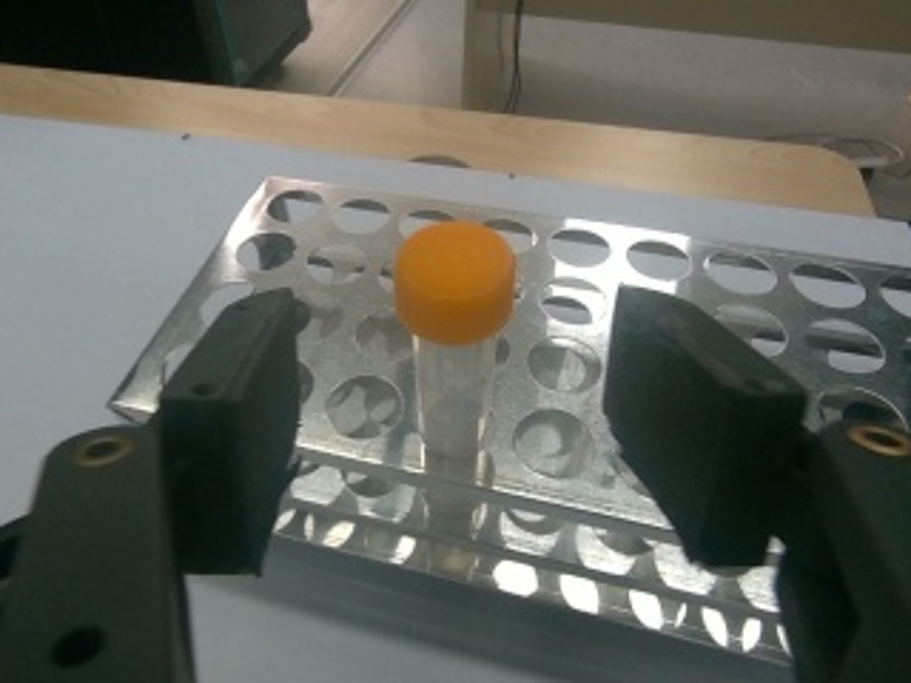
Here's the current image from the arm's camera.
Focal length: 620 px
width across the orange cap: 0.8 inches.
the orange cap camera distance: 4.0 inches.
